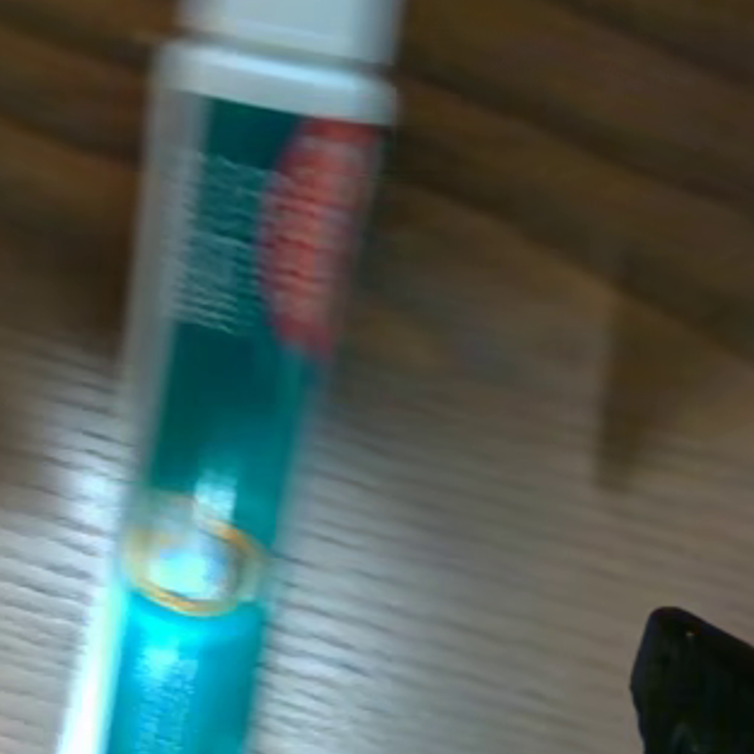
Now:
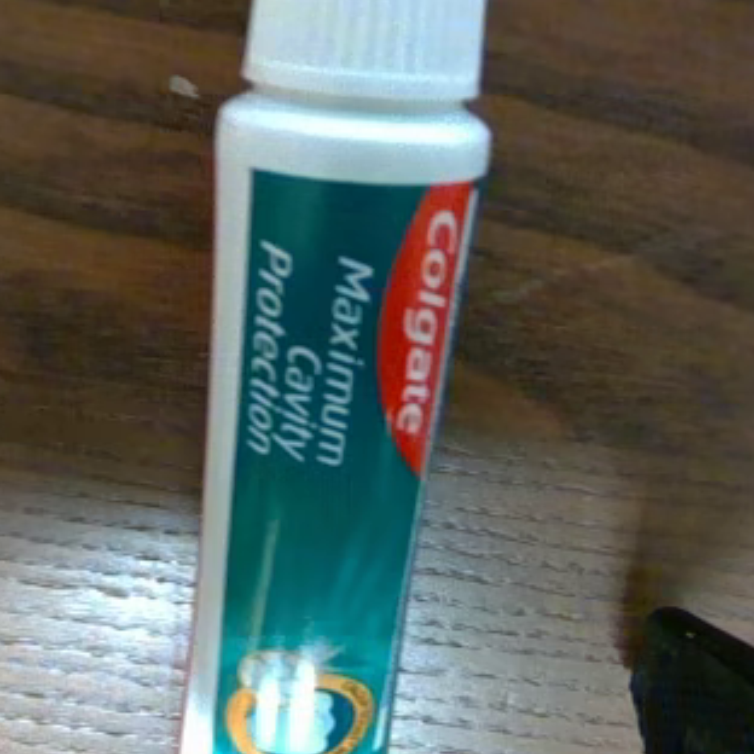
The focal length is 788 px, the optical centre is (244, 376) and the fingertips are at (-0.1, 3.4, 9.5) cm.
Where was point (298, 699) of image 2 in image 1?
[191, 541]
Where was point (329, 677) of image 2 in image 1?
[221, 526]
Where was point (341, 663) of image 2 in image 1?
[235, 516]
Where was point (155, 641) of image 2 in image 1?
[99, 514]
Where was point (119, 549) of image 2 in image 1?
[75, 427]
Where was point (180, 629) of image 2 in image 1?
[118, 503]
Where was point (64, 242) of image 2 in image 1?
[47, 154]
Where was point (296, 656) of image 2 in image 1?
[192, 501]
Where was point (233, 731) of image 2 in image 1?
[131, 563]
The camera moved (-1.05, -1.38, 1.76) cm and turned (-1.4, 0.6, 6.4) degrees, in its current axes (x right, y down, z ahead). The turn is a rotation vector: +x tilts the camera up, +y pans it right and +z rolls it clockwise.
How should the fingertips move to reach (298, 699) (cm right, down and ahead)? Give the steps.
Match in image 1: (191, 541)
Lens distortion: small
Without the rotation = (191, 541) rotated by (1.4, -0.6, -6.4) degrees = (201, 526)
Disparity in y = 526 - 699 = -173 px
Pixels from centre = 526 - 376 = 150 px
Depth = (focal length * move down - pixels from centre * move ahead) / disparity = (788 * (-1.38) - 150 * 1.76) / (-173) = (-1087.44 - 264) / (-173) = -1351.44 / (-173) = 7.8 cm
Right of the camera = (x - centre x) * depth / focal length = (298 - 244) * 7.8 / 788 = 0.5 cm
Down from the camera = (y - centre y) * depth / focal length = (699 - 376) * 7.8 / 788 = 3.2 cm
From the fingertips = (right, down, depth) - fingertips = (0.5, 3.2, 7.8) - (-0.1, 3.4, 9.5) = (0.6, -0.2, -1.7) cm
Between the fingers? yes
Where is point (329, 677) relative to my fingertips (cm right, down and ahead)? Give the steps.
Match in image 1: (221, 526)
Lens distortion: small
Without the rotation = (221, 526) rotated by (1.4, -0.6, -6.4) degrees = (229, 508)
Disparity in y = 508 - 677 = -169 px
Pixels from centre = 508 - 376 = 132 px
Depth = (focal length * move down - pixels from centre * move ahead) / disparity = (788 * (-1.38) - 132 * 1.76) / (-169) = (-1087.44 - 232.32) / (-169) = -1319.76 / (-169) = 7.8 cm
Right of the camera = (x - centre x) * depth / focal length = (329 - 244) * 7.8 / 788 = 0.8 cm
Down from the camera = (y - centre y) * depth / focal length = (677 - 376) * 7.8 / 788 = 3.0 cm
From the fingertips = (right, down, depth) - fingertips = (0.8, 3.0, 7.8) - (-0.1, 3.4, 9.5) = (0.9, -0.4, -1.7) cm
Between the fingers? maybe
